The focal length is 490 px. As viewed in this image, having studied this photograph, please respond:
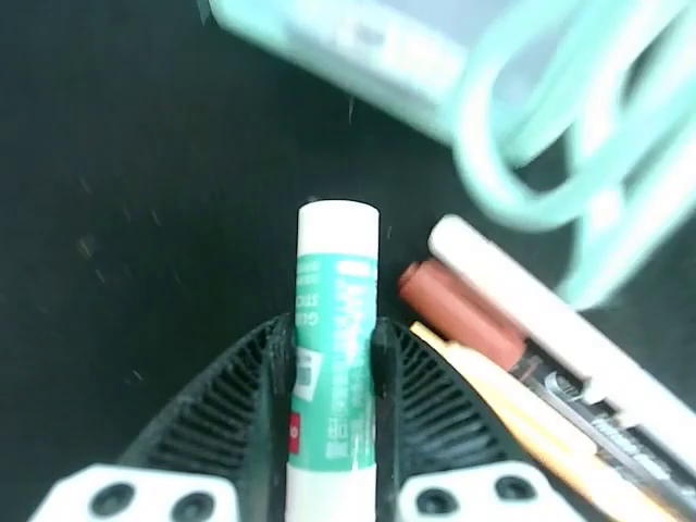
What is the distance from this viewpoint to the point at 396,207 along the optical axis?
17.8 centimetres

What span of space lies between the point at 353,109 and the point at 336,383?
0.11m

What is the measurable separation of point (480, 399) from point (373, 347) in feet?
0.11

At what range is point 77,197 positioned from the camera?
17.6cm

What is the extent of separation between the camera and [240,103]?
7.32 inches

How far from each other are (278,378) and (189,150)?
103 mm

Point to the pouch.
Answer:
(359,45)

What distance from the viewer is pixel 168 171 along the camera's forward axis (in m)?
0.18

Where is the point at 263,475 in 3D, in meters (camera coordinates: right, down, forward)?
(-0.015, 0.041, 0.091)

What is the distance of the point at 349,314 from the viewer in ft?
0.41

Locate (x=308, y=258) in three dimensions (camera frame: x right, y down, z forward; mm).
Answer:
(-10, 2, 128)

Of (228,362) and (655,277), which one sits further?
(655,277)

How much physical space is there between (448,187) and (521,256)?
3.5 centimetres

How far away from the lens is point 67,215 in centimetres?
17.5

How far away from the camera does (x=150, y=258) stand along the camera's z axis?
0.17 m

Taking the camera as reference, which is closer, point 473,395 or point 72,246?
point 473,395

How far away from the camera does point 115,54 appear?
0.19 m
